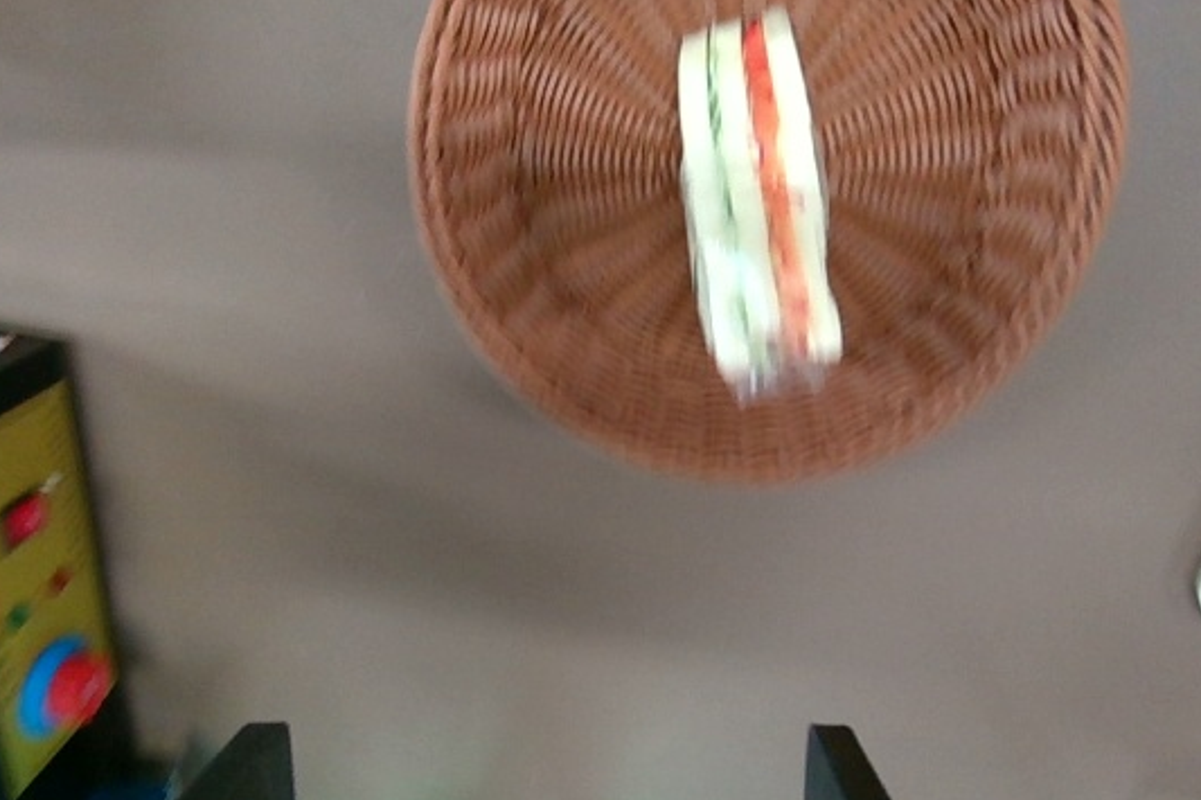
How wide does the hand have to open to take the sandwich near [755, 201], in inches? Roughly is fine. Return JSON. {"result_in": 2}
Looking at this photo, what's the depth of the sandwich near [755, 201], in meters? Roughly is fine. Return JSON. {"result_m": 0.34}
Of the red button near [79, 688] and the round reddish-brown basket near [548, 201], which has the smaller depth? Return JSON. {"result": "round reddish-brown basket"}
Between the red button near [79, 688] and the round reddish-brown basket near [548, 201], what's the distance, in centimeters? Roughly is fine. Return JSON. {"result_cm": 40}
